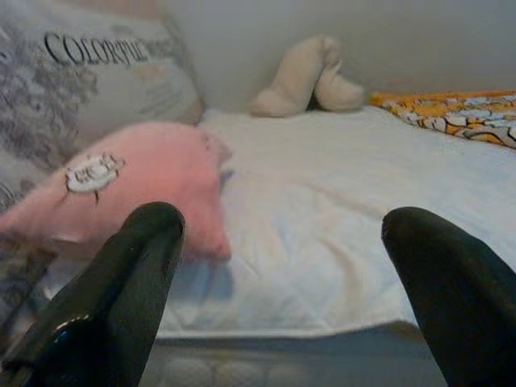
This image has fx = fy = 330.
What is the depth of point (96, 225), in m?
0.382
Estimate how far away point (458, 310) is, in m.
0.070
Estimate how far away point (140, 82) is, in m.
0.866
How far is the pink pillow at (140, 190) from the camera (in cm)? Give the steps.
True size ≈ 23.7 cm
Edges: (34, 189), (220, 191)
Size in the image = sqrt((220 - 34)^2 + (191 - 189)^2) = 186 px
Distance = focal length * true size / size in the image = 330 * 23.7 / 186 = 42.0 cm
